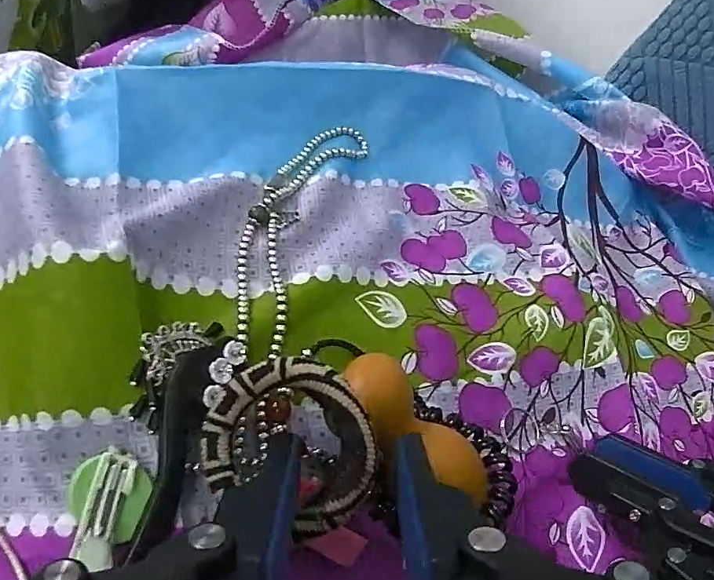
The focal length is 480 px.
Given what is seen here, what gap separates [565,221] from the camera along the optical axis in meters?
0.27

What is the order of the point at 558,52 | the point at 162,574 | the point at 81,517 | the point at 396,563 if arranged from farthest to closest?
1. the point at 558,52
2. the point at 396,563
3. the point at 81,517
4. the point at 162,574

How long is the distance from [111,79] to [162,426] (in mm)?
154

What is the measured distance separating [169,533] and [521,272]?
7.21 inches

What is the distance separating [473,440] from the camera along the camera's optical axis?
0.15 metres

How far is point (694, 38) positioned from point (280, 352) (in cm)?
34.5

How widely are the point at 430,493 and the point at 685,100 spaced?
0.34m

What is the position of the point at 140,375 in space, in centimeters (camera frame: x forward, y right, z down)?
(12.3, -6.0, 2.3)

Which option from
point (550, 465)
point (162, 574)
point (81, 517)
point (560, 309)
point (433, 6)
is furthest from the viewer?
point (433, 6)

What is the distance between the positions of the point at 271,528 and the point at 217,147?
6.49 inches

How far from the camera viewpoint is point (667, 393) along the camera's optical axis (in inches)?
8.76

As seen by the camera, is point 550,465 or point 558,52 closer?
point 550,465

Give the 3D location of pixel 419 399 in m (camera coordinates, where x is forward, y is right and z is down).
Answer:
(0.164, 0.022, 0.038)

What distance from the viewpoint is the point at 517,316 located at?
0.20 m

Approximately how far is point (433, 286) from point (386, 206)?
4.3 centimetres

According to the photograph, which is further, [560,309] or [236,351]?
[560,309]

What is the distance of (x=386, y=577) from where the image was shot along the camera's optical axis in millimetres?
131

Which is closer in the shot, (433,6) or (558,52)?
(433,6)

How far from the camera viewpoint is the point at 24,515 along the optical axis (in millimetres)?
103

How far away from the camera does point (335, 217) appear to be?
0.20 m

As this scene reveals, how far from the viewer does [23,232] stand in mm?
126

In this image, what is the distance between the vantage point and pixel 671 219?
28.3 cm

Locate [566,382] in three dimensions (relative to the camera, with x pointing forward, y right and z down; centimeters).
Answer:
(19.4, 9.2, 3.9)
